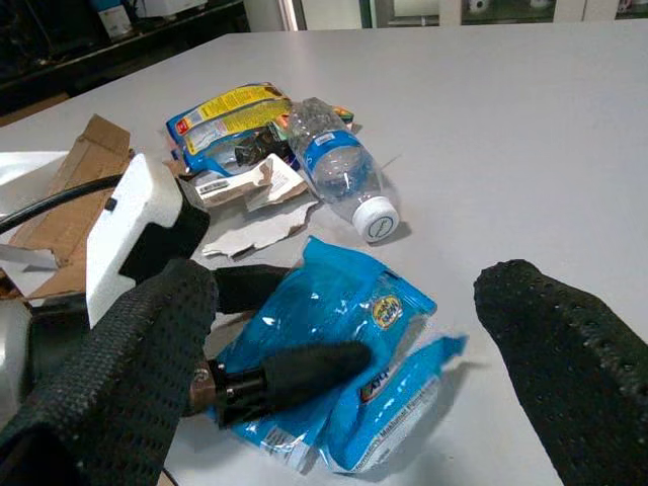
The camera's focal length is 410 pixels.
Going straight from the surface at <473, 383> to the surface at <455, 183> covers 17.4 cm.
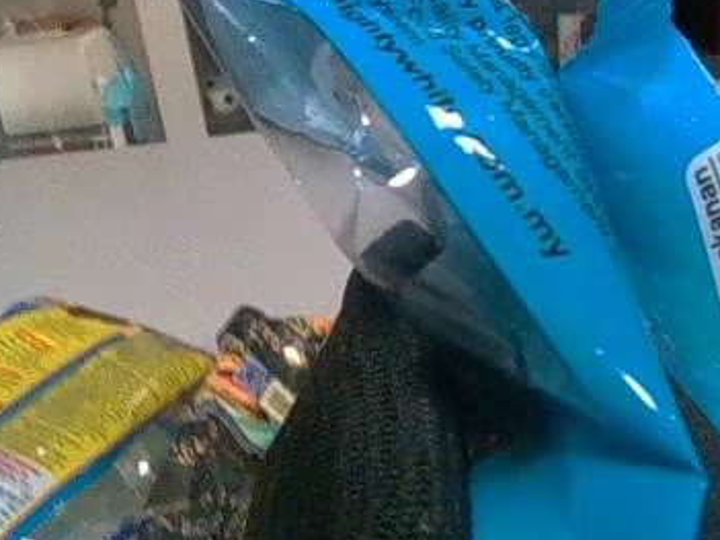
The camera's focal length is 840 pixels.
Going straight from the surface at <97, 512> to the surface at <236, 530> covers 4.3 cm.
